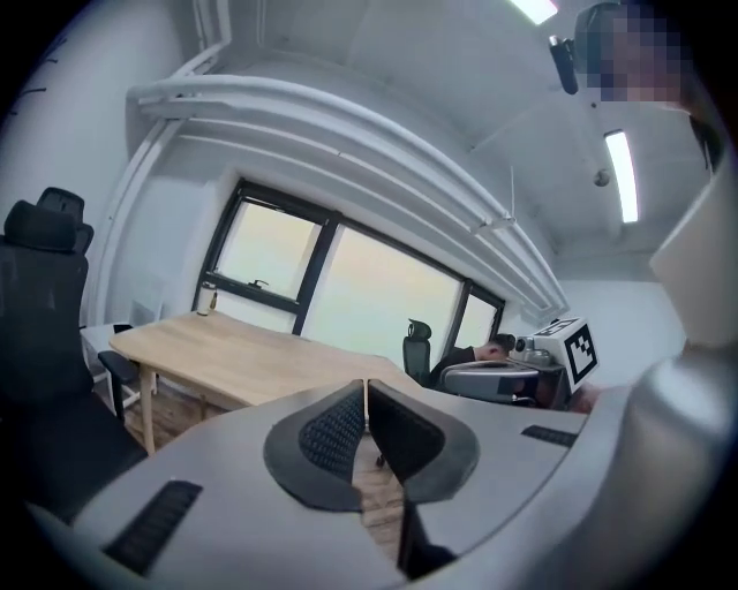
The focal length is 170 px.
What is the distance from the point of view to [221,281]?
45.40 inches

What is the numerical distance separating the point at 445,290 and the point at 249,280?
1.882m

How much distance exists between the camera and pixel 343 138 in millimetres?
799

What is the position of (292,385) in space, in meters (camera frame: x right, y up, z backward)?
(-0.268, -0.329, -0.571)

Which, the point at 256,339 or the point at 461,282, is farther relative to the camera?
the point at 461,282

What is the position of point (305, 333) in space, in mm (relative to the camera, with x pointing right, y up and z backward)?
(-499, -311, -1378)

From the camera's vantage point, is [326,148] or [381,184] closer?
[326,148]

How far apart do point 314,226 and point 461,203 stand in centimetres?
116.7

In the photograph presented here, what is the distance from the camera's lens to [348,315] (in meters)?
1.482

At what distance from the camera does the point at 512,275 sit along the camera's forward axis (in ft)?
5.405

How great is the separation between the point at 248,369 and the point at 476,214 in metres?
1.653

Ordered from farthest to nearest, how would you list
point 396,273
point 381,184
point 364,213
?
1. point 396,273
2. point 364,213
3. point 381,184

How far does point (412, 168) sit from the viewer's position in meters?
0.904

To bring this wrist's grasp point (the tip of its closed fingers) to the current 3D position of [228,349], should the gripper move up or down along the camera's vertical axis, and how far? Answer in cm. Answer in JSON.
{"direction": "down", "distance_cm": 17.9}

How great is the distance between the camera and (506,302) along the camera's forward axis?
6.751 feet

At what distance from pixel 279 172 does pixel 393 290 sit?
1.335 m

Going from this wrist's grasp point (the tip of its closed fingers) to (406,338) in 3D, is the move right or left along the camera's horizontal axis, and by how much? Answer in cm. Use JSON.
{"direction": "right", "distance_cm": 29.4}

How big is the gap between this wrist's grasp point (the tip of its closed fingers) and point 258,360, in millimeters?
751

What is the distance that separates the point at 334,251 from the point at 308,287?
371 mm

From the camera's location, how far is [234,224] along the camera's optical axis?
1.193m

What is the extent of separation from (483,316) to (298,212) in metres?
2.416

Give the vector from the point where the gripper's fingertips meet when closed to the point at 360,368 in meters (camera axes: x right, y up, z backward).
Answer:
(-0.038, -0.365, -0.853)

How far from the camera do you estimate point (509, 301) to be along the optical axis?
2.049 m

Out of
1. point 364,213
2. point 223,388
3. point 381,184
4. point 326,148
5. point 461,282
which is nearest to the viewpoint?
point 223,388

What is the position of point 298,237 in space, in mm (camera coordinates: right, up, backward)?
(-559, 483, -1355)

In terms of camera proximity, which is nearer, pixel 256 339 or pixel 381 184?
pixel 256 339

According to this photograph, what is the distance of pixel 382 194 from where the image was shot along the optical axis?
1.160m
